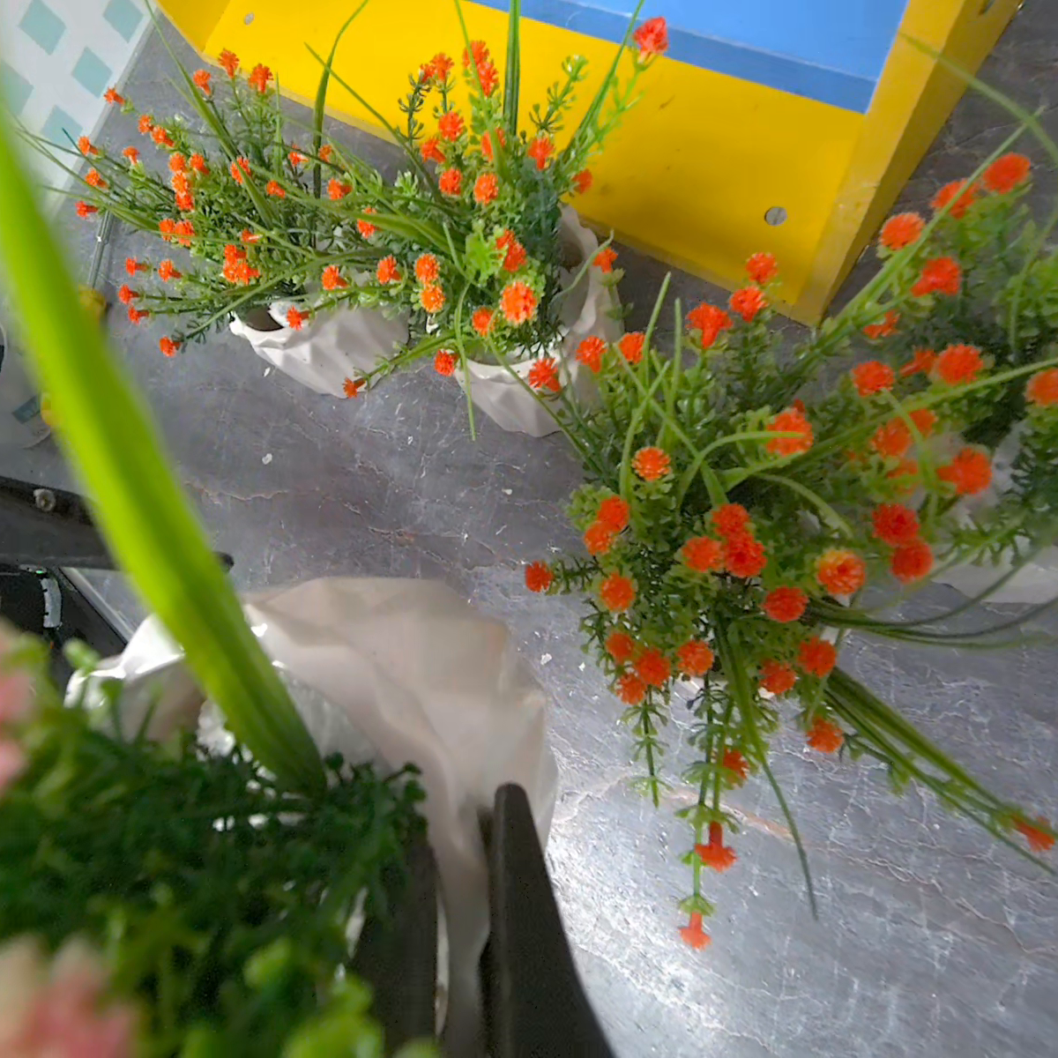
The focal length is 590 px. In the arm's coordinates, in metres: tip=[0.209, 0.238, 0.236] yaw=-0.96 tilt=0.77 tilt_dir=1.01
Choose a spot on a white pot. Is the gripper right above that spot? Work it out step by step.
White pot: at (345, 339)
Going straight down, the gripper lands at: (449, 850)
Gap right in the image ≈ -0.125 m
Gap up in the image ≈ 0.191 m
Image right, in the arm's axes = (cos(yaw), sin(yaw)) = (cos(-0.96), sin(-0.96)) = (0.574, -0.819)
Image up, in the arm's axes = (-sin(yaw), cos(yaw)) = (0.819, 0.574)
Move = gap right × image right + gap up × image up = -0.125 × (0.574, -0.819) + 0.191 × (0.819, 0.574) = (0.085, 0.212) m
Goal = tip + move = (0.209, 0.238) + (0.085, 0.212) = (0.294, 0.450) m
Length of the move = √(0.085² + 0.212²) = 0.228 m
Lined up (within 0.02 m)? 0.228 ≥ 0.02, so no
